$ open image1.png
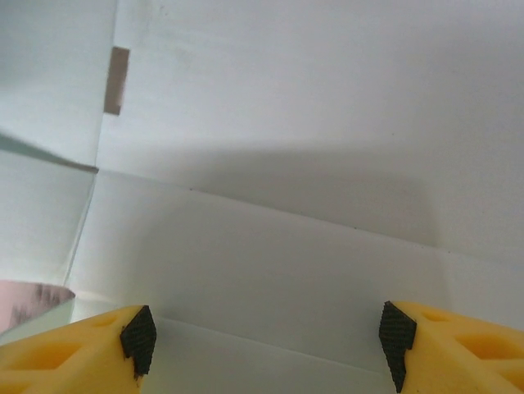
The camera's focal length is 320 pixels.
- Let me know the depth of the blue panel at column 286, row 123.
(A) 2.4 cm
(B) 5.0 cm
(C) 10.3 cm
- C
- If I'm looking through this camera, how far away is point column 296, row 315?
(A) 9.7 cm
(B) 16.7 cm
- A
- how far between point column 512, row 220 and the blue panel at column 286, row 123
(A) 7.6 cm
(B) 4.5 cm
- A
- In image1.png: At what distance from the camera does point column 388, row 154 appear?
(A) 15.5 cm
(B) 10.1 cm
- B
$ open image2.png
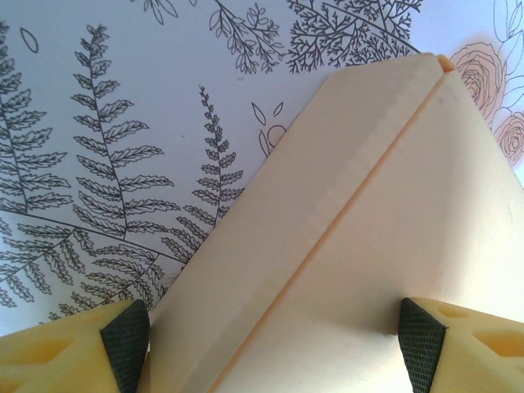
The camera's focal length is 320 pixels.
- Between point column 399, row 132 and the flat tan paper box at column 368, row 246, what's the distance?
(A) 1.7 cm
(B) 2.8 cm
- B
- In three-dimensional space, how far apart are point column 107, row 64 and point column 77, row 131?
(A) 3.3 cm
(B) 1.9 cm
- B
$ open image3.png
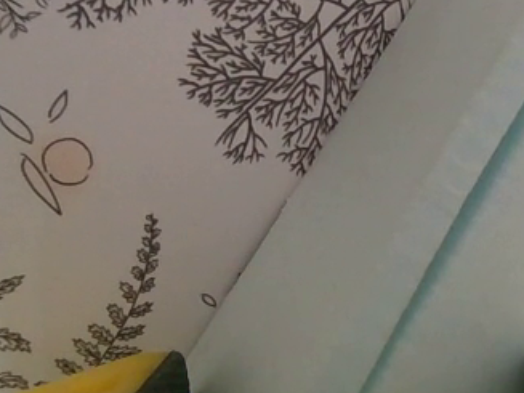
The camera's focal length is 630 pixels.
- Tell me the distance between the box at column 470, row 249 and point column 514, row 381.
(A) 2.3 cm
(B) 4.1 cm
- A
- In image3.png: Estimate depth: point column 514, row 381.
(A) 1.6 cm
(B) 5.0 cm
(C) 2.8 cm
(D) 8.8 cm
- D
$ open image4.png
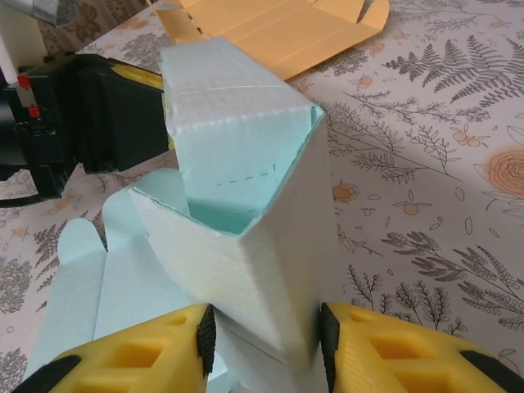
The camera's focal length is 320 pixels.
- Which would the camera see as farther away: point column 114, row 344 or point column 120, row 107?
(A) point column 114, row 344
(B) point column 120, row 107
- B
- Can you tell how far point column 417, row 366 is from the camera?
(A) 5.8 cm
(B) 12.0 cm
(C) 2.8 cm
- A
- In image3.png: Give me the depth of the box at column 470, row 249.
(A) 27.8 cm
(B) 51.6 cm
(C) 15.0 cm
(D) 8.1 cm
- D
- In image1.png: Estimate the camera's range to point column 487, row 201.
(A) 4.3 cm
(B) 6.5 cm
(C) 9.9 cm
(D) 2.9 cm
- C
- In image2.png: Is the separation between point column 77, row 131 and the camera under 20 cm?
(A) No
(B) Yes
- B
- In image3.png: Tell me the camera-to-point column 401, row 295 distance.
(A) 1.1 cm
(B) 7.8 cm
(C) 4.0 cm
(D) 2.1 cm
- B
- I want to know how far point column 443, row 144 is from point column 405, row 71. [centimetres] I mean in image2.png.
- 2.1 cm
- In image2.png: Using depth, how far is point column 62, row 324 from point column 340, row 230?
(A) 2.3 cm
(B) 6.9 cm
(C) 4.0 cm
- B
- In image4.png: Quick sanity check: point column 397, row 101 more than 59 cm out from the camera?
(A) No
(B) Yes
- A
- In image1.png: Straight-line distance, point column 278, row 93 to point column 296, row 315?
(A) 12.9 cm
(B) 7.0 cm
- B
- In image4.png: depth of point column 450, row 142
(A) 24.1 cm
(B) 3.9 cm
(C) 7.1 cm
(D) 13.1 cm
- A
